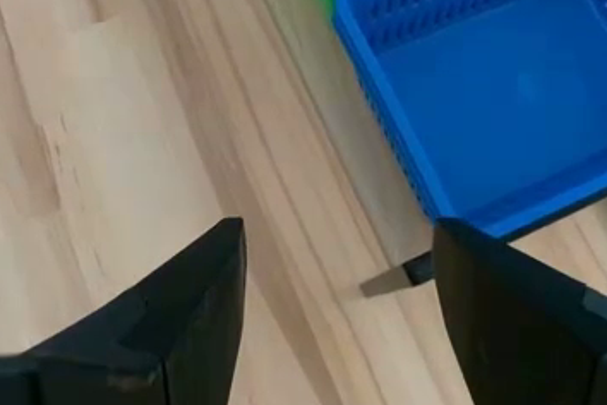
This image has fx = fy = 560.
remaining gripper advance to the blue basket at column 573, row 71 (millimetres) = 176
the blue basket at column 573, row 71 lateral side relative to the gripper = right
